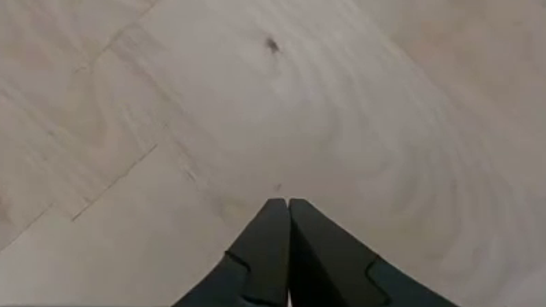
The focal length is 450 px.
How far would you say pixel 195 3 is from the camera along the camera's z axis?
0.170 meters

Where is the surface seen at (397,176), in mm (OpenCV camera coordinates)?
(44, 8, 163)

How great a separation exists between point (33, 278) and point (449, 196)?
0.531ft

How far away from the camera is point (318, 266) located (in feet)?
0.248

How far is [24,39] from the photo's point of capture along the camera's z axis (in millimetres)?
174

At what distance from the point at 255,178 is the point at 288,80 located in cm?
3.9

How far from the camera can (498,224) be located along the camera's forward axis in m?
0.160

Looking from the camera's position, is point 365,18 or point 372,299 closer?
point 372,299

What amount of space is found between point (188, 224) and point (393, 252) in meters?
0.076

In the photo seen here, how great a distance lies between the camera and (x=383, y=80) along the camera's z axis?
16.4cm

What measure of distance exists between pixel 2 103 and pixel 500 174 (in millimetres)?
194

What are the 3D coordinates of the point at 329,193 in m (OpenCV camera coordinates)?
(0.021, 0.015, 0.165)

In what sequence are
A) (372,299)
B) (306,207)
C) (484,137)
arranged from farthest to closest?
1. (484,137)
2. (306,207)
3. (372,299)

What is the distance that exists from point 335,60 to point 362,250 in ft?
0.335

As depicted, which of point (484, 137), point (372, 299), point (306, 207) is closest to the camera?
point (372, 299)

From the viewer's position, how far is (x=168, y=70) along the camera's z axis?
17.0 cm

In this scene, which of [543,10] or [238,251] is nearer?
[238,251]

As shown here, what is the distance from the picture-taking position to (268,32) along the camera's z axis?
0.168 meters

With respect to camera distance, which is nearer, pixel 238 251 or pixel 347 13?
pixel 238 251

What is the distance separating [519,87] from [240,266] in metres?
0.137

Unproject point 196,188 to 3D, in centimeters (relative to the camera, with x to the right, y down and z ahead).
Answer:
(-2.9, 1.3, 16.8)

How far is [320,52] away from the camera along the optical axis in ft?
0.546

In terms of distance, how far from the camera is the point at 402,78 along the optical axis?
6.44 inches
